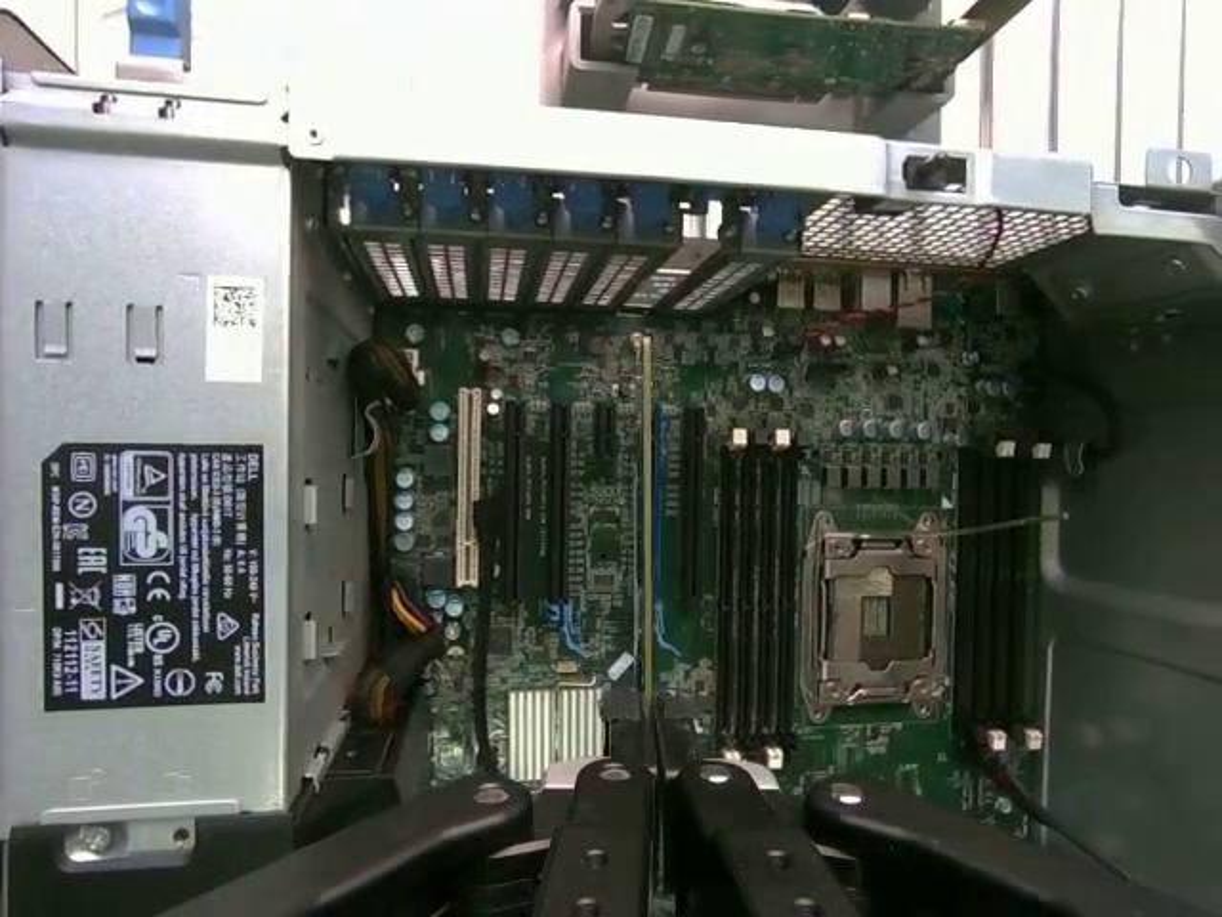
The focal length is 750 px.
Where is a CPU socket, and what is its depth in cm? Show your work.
Pixel: (871, 583)
Endpoints: (871, 531), (874, 701)
Span in pixels = sqrt((874 - 871)^2 + (701 - 531)^2) = 170 px
Actual span ≈ 8.3 cm
Distance = focal length * actual span / span in pixels = 750 * 8.3 / 170 = 36.6 cm
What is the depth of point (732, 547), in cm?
35.4
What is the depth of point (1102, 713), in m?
0.347
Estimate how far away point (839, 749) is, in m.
0.367
